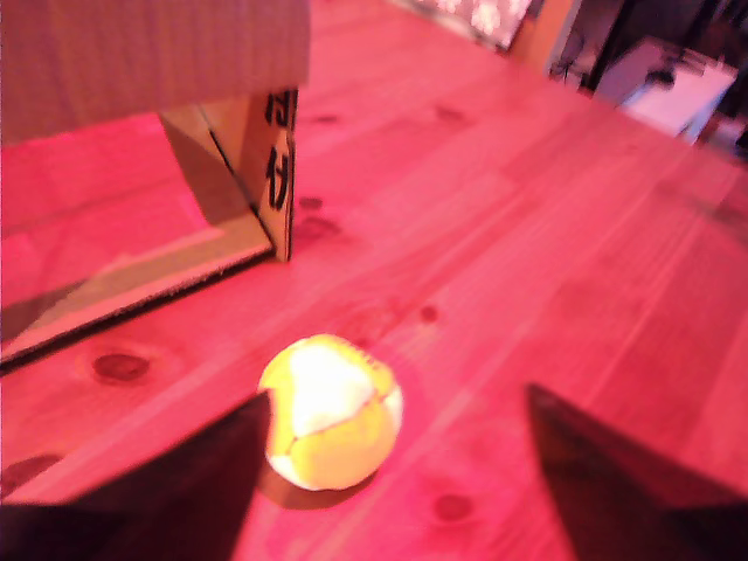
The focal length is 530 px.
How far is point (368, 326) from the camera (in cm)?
26.9
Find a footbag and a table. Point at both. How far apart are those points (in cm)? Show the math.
Footbag: pixel (330, 409), depth ≈ 18.7 cm
Table: pixel (561, 258), depth ≈ 33.0 cm
Difference across the image ≈ 14.5 cm
Depth difference = 33.0 − 18.7 = 14.3 cm
Distance = √(difference across the image² + depth difference²) = √(14.5² + 14.3²) = 20.4 cm
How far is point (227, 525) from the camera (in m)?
0.10
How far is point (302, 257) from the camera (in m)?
0.30
